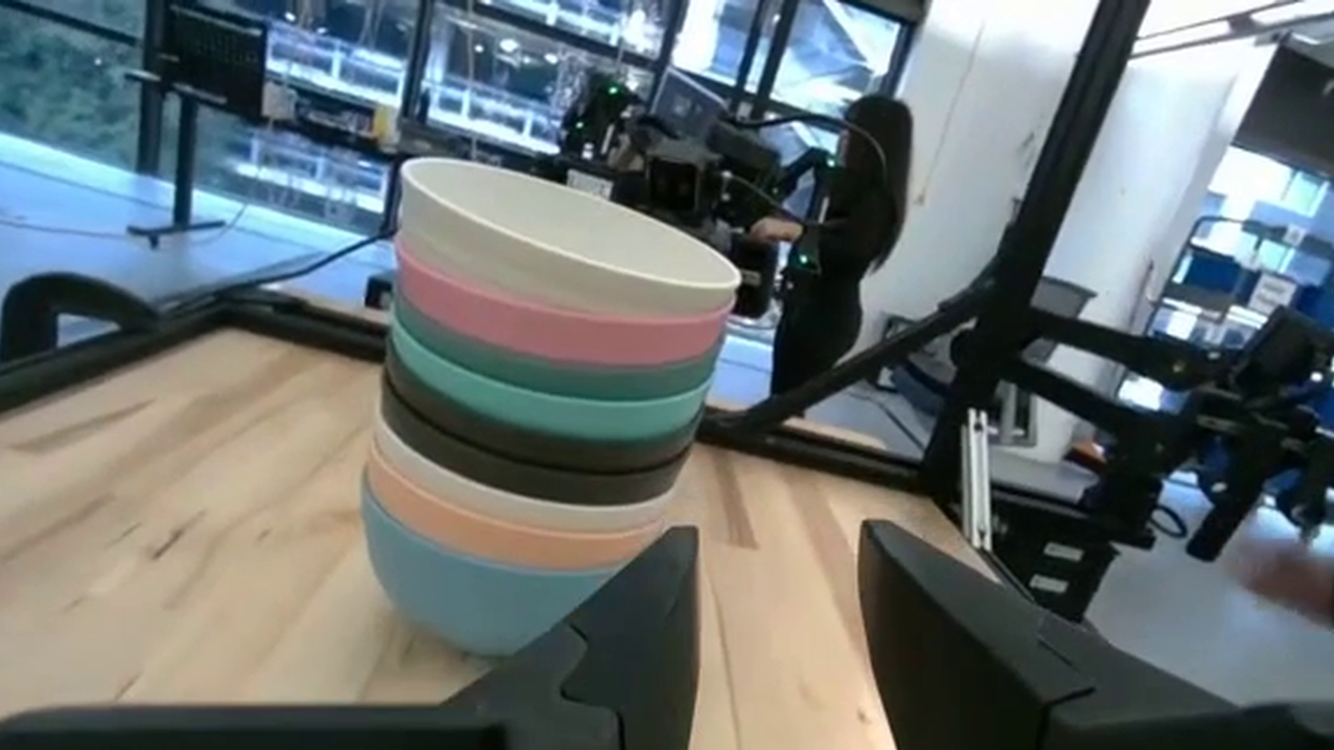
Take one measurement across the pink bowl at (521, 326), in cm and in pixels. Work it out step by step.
Real size ≈ 12.2 cm
Opposite edges: (399, 282), (711, 347)
Size in the image = √((711 - 399)² + (347 - 282)²) = 319 px
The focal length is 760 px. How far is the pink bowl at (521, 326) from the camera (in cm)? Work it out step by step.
Depth = focal length · real size / size in the image = 760 · 12.2 / 319 = 29.1 cm
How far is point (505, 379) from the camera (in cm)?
28.0
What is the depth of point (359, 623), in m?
0.37
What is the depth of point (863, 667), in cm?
46.6
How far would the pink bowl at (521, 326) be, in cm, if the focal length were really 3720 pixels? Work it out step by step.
Depth = focal length · real size / size in the image = 3720 · 12.2 / 319 = 142.3 cm
